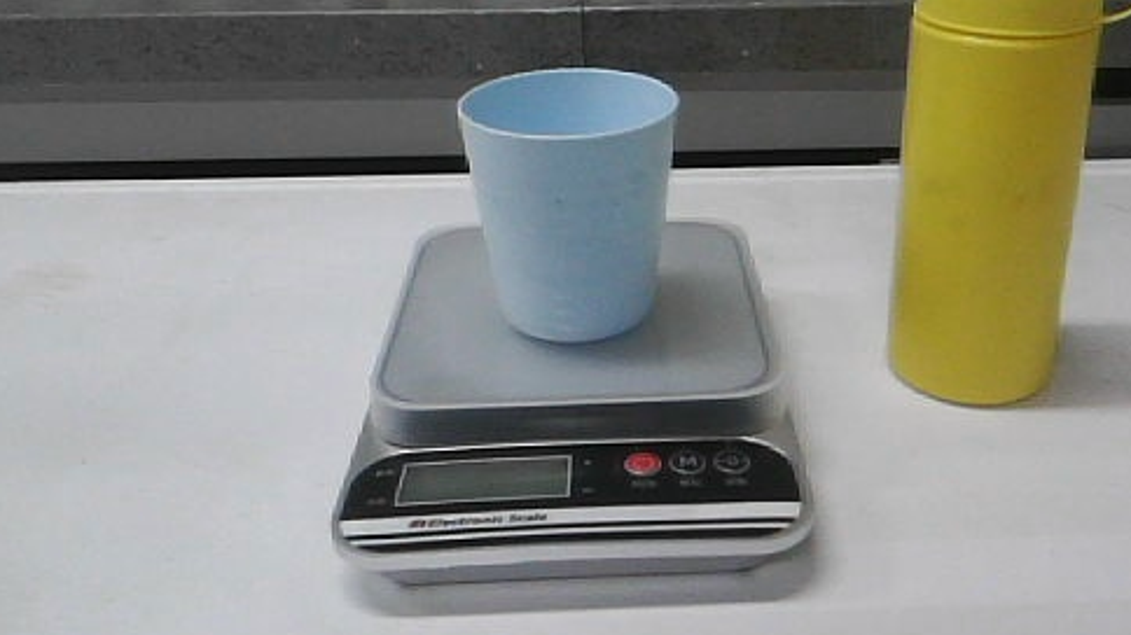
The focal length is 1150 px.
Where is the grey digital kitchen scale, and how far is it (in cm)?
(494, 451), 37.7 cm
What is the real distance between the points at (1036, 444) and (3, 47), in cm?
56.7
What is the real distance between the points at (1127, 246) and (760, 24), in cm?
22.3
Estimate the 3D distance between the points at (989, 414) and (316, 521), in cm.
24.4
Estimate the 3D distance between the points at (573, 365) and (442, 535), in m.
0.087
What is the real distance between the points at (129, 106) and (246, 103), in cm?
6.8
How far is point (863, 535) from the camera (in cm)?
36.9
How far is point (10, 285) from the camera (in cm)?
53.8
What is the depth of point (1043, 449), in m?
0.410
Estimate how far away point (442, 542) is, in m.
0.337
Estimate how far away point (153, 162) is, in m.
0.677
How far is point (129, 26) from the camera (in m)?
0.627
